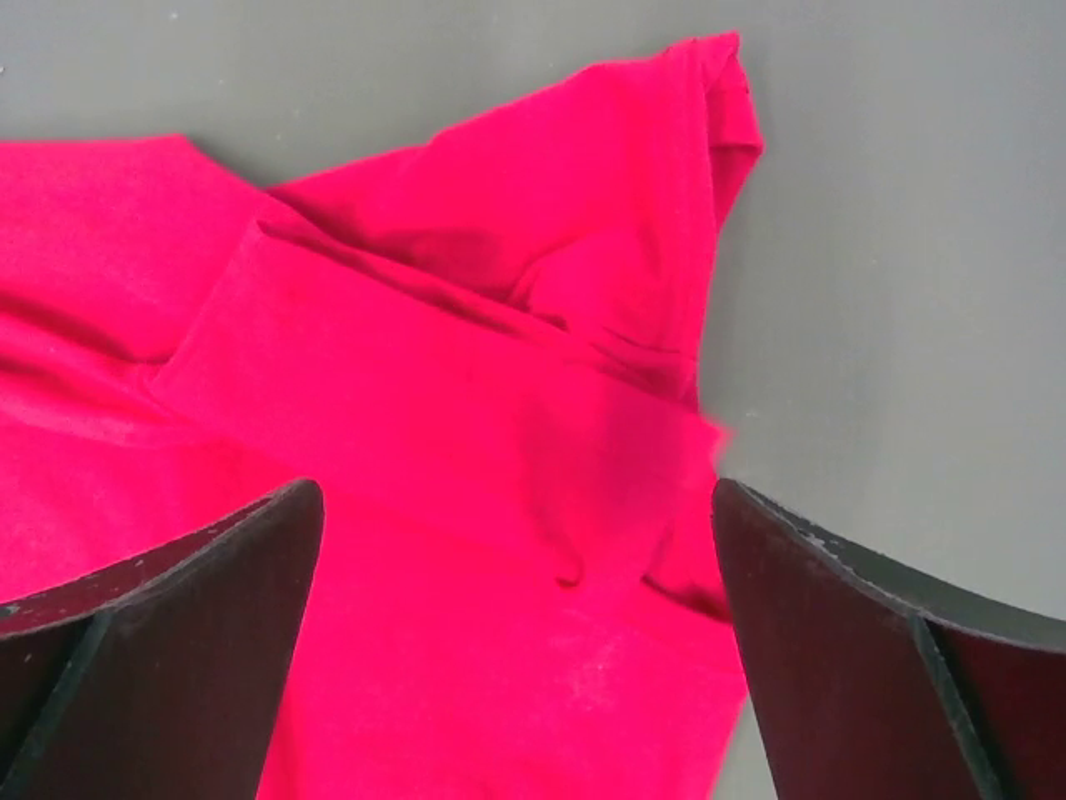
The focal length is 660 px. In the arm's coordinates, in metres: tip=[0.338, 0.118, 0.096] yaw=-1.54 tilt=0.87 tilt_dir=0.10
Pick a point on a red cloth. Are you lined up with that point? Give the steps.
Red cloth: at (445, 329)
Where the gripper would land if it went straight down: (534, 465)
Error right in the image ≈ -0.030 m
Error up in the image ≈ 0.044 m
Image right, in the arm's axes = (cos(yaw), sin(yaw)) = (cos(-1.54), sin(-1.54)) = (0.031, -1.000)
Image up, in the arm's axes = (-sin(yaw), cos(yaw)) = (1.000, 0.031)
Move = error right × image right + error up × image up = -0.030 × (0.031, -1.000) + 0.044 × (1.000, 0.031) = (0.043, 0.031) m
Target = tip + move = (0.338, 0.118) + (0.043, 0.031) = (0.381, 0.149) m
Distance to move = √(0.043² + 0.031²) = 0.053 m
Lined up (within 0.02 m)? 0.053 ≥ 0.02, so no
